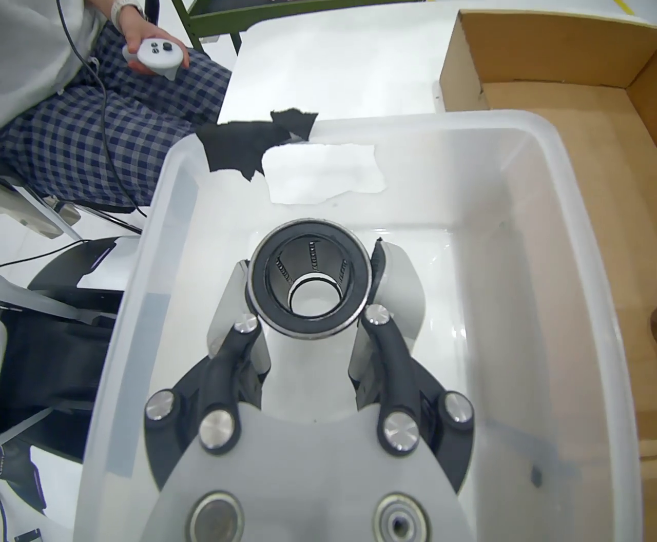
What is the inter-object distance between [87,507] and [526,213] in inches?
8.99

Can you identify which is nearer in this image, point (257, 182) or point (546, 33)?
point (257, 182)

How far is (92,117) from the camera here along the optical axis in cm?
35.4

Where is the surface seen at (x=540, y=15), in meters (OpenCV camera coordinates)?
(0.195, -0.212, 0.180)

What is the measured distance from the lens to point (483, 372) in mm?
149

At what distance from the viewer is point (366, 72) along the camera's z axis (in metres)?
0.28

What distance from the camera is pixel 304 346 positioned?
185 millimetres

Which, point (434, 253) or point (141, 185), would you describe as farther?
point (141, 185)

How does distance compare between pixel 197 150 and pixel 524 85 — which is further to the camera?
pixel 524 85

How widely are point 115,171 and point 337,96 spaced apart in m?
0.36

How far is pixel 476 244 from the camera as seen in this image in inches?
6.61

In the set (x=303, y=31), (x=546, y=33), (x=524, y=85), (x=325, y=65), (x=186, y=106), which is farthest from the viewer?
(x=186, y=106)

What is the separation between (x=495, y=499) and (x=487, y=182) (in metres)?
0.18

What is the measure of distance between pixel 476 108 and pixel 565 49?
0.16 metres

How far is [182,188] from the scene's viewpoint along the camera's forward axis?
0.457 ft

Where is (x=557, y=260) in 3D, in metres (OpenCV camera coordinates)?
(0.100, 0.000, 0.096)

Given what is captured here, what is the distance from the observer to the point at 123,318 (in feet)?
0.35

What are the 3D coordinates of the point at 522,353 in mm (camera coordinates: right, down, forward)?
(102, 47, 115)

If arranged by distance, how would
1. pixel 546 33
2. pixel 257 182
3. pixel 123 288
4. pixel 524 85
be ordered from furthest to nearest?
pixel 123 288 > pixel 524 85 > pixel 546 33 > pixel 257 182

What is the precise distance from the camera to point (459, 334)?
0.17m

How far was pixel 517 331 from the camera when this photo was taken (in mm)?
120

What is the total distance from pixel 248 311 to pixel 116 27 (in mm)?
602

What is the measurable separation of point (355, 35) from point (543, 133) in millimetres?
315
